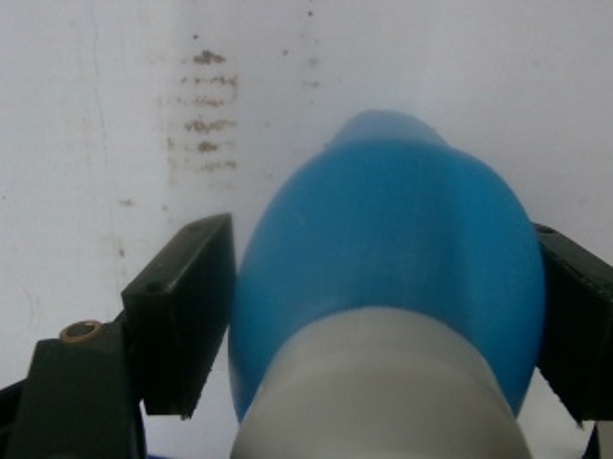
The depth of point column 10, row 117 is 9.5in.
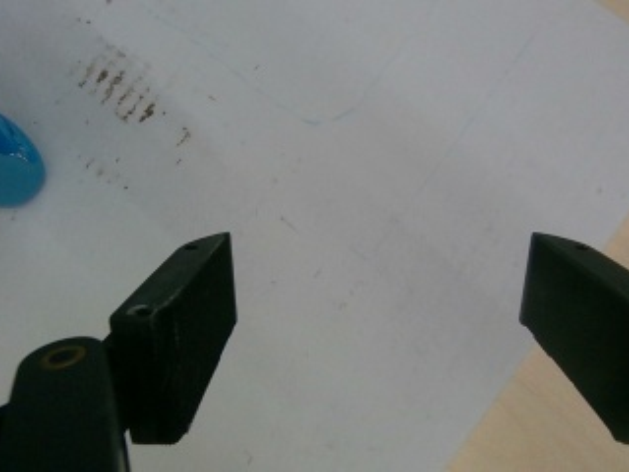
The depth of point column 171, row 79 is 12.5in.
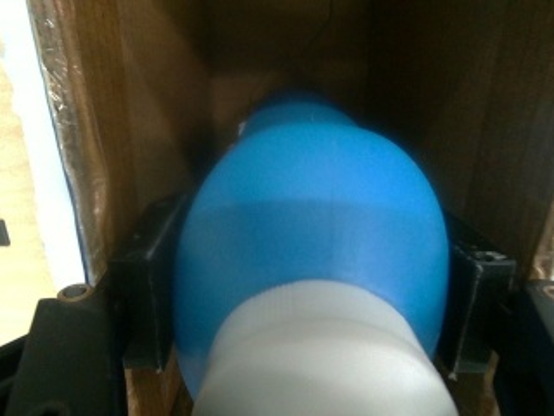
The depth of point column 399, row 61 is 6.6in.
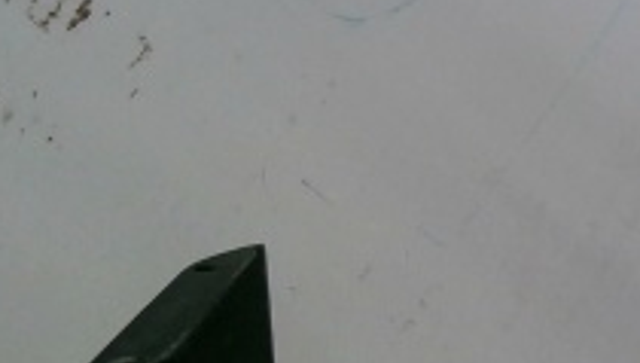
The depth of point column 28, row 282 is 11.9in.
